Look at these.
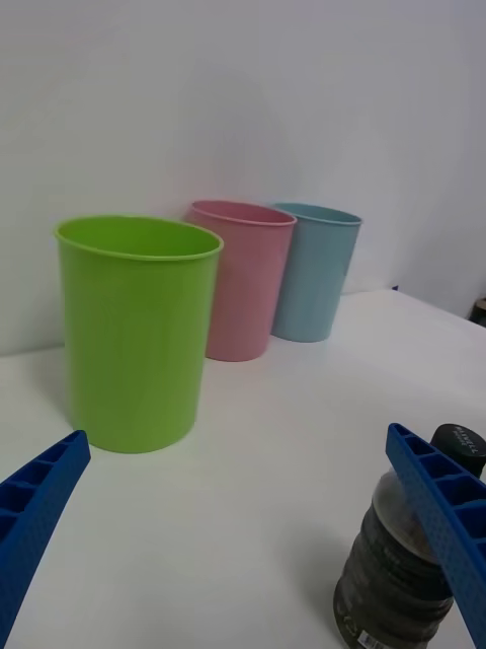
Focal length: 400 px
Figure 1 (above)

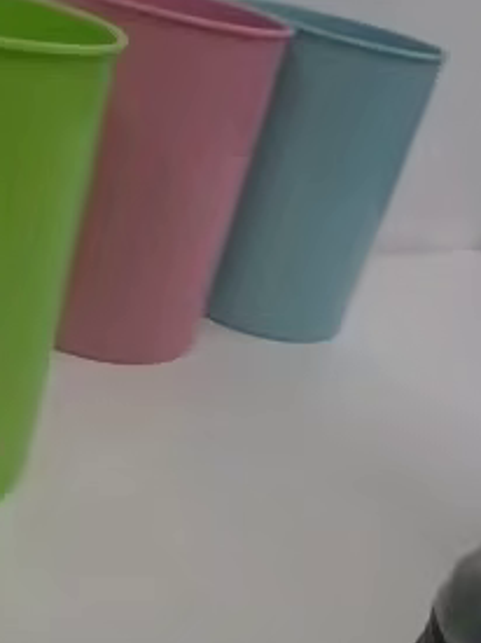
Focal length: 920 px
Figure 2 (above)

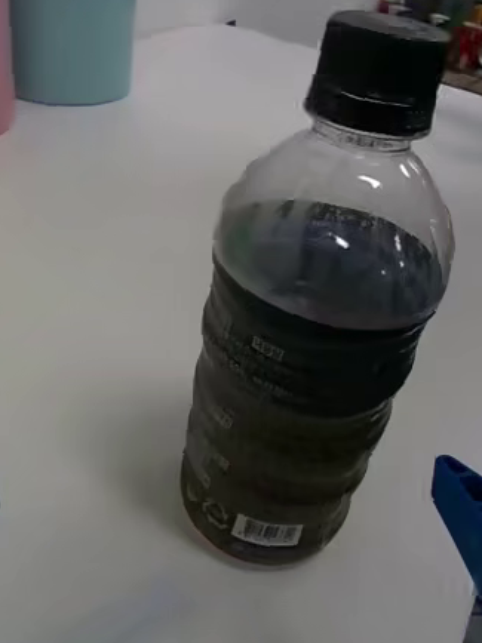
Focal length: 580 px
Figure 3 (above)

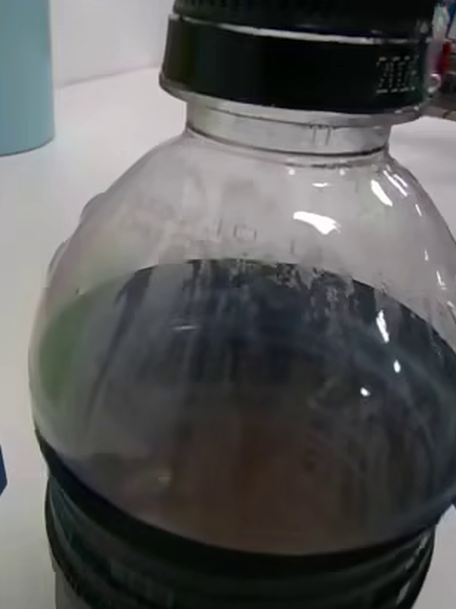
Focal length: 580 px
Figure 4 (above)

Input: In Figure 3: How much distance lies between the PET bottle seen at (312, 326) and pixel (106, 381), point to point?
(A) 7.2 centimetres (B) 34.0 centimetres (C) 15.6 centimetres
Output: (C)
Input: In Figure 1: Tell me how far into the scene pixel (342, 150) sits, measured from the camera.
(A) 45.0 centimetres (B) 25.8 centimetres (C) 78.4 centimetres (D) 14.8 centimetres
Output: (C)
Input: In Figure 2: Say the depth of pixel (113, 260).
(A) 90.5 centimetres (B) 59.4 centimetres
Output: (B)
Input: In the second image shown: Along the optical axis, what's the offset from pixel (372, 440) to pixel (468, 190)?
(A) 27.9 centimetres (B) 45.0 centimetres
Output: (B)
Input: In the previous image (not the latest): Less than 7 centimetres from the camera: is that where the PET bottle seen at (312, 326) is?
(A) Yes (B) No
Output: (B)
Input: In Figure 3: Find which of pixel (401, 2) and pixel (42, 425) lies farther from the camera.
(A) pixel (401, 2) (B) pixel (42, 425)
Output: (A)
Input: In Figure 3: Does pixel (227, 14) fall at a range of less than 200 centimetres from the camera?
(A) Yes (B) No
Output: (A)
